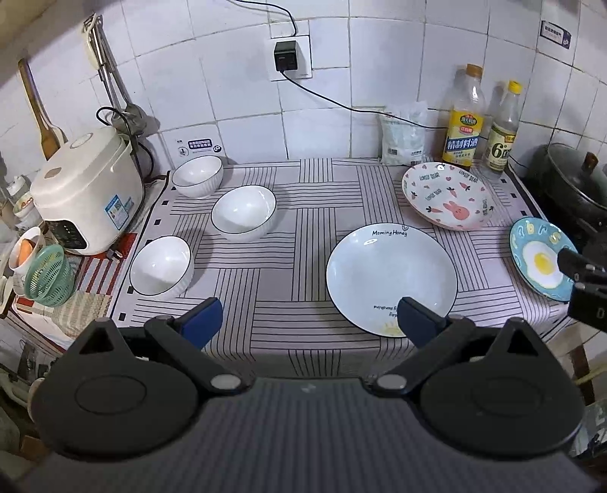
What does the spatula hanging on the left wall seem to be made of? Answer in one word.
Wood
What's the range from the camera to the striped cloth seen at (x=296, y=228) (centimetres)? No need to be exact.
52 centimeters
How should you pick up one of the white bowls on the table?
Gently, by the rim
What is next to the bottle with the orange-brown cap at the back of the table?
A bottle with a yellow cap is next to it.
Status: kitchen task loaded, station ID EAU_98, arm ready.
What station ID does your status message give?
EAU_98
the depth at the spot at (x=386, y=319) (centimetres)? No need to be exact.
38 centimeters
